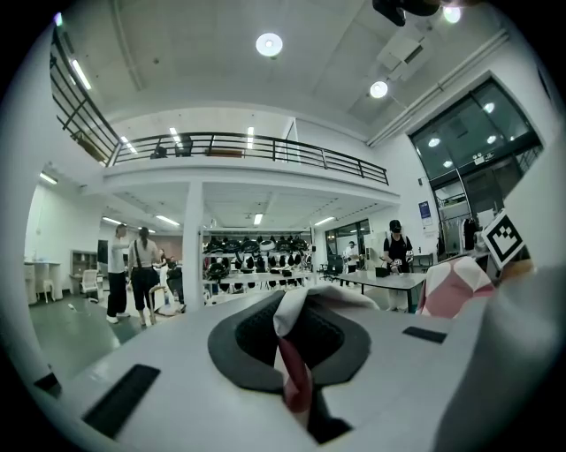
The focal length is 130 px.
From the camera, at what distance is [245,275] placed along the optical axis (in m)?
2.302

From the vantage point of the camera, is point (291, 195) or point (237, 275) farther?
point (291, 195)

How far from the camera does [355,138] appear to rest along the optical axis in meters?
3.889

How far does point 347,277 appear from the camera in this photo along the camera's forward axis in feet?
5.832

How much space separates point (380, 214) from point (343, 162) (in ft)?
7.936

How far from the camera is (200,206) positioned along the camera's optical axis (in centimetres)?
194.1

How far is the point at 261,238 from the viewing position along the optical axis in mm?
2723

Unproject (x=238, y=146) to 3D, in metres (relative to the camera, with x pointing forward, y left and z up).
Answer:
(2.534, 0.971, 1.681)

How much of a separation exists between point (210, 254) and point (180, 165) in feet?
5.233

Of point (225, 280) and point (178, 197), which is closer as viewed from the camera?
point (225, 280)

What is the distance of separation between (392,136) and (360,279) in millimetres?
5060

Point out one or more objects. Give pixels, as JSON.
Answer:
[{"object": "cloth", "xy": [296, 353]}]

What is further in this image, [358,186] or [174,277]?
[358,186]

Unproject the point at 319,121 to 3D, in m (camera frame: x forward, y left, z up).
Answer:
(3.334, -1.061, 3.086)

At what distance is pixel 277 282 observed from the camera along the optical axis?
2683 mm

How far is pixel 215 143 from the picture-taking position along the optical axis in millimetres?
2395

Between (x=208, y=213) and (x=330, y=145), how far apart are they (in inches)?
174.87

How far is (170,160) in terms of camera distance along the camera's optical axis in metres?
1.785
